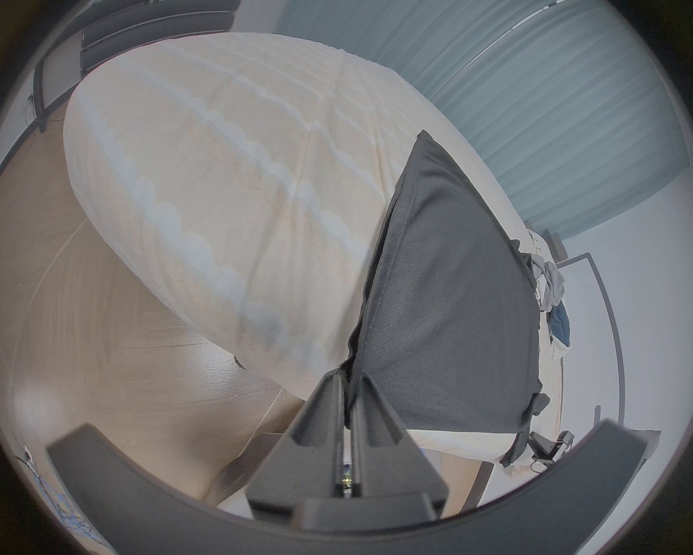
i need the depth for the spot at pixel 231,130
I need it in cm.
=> The estimated depth of the spot at pixel 231,130 from the camera is 10.7 cm.
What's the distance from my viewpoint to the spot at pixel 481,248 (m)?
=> From the viewpoint of this photo, the spot at pixel 481,248 is 0.245 m away.
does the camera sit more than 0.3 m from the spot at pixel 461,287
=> no
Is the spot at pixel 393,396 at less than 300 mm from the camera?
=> yes
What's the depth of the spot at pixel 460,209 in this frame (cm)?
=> From the lens, the spot at pixel 460,209 is about 24.4 cm away.
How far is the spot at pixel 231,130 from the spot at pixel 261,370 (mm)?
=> The segment joining the spot at pixel 231,130 and the spot at pixel 261,370 has a length of 178 mm.
